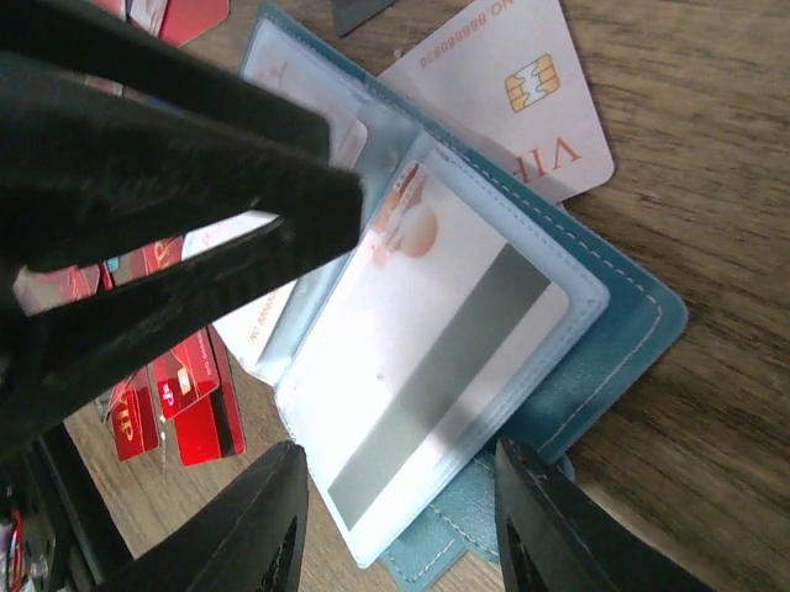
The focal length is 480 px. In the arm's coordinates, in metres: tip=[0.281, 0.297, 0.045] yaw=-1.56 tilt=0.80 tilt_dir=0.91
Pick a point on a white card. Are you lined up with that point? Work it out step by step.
White card: pixel (498, 74)
Going straight down, the gripper lands at: (441, 453)
Error right in the image ≈ 0.008 m
Error up in the image ≈ 0.087 m
Image right, in the arm's axes = (cos(yaw), sin(yaw)) = (cos(-1.56), sin(-1.56)) = (0.011, -1.000)
Image up, in the arm's axes = (-sin(yaw), cos(yaw)) = (1.000, 0.011)
Move = error right · image right + error up · image up = 0.008 · (0.011, -1.000) + 0.087 · (1.000, 0.011) = (0.087, -0.007) m
New position = tip + move = (0.281, 0.297) + (0.087, -0.007) = (0.368, 0.290) m
Length of the move = √(0.087² + (-0.007)²) = 0.087 m
Lined up (within 0.02 m)? 0.087 ≥ 0.02, so no
